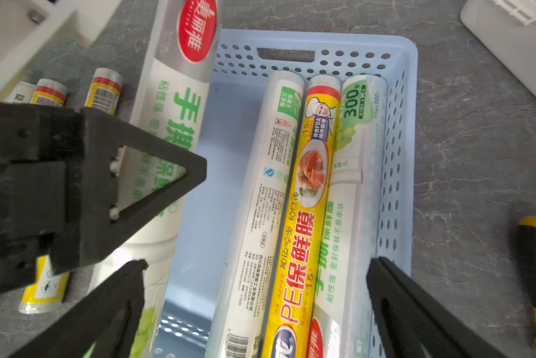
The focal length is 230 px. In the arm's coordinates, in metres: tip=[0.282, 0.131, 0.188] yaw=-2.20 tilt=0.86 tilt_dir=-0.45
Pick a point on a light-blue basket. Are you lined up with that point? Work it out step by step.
Light-blue basket: at (253, 53)
Going straight down, the gripper lands at: (284, 259)
Gap right in the image ≈ -0.028 m
Gap up in the image ≈ 0.215 m
Image right, in the arm's axes = (cos(yaw), sin(yaw)) = (cos(-2.20), sin(-2.20)) = (-0.589, -0.808)
Image up, in the arm's axes = (-sin(yaw), cos(yaw)) = (0.808, -0.589)
Move = gap right * image right + gap up * image up = -0.028 * (-0.589, -0.808) + 0.215 * (0.808, -0.589) = (0.190, -0.104) m
Goal = tip + move = (0.282, 0.131) + (0.190, -0.104) = (0.472, 0.027) m
Distance to move = sqrt(0.190^2 + (-0.104)^2) = 0.217 m
Lined up (within 0.02 m)? 0.217 >= 0.02, so no
